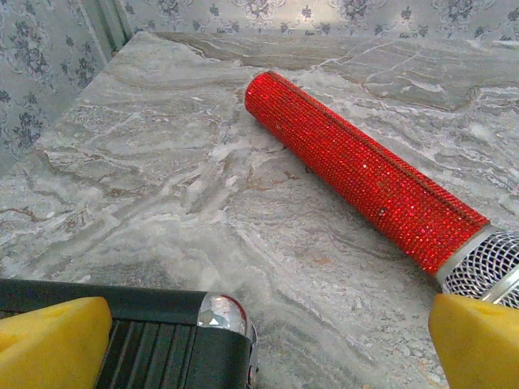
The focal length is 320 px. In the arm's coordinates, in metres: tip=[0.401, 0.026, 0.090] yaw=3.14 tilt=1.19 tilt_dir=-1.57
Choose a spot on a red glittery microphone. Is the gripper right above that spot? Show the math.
Red glittery microphone: pixel (452, 242)
Where the gripper would land: (271, 377)
Error right in the picture ≈ 0.085 m
Error up in the picture ≈ 0.046 m
Picture right, in the arm's axes = (cos(yaw), sin(yaw)) = (cos(3.14), sin(3.14)) = (-1.000, 0.002)
Picture up, in the arm's axes = (-sin(yaw), cos(yaw)) = (-0.002, -1.000)
Move = error right · picture right + error up · picture up = 0.085 · (-1.000, 0.002) + 0.046 · (-0.002, -1.000) = (-0.085, -0.046) m
Goal = tip + move = (0.401, 0.026) + (-0.085, -0.046) = (0.316, -0.020) m
Length of the move = √((-0.085)² + (-0.046)²) = 0.097 m
Lined up (within 0.02 m)? 0.097 ≥ 0.02, so no
